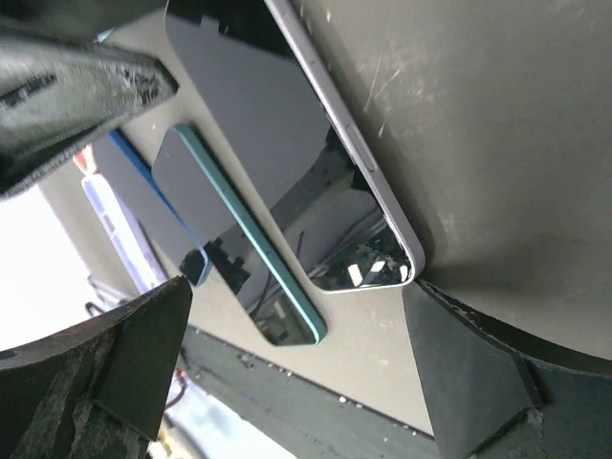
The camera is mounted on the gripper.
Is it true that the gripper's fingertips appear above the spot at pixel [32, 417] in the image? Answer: Yes
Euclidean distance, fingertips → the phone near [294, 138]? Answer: Approx. 5.7 cm
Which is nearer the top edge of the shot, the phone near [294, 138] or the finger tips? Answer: The phone near [294, 138]
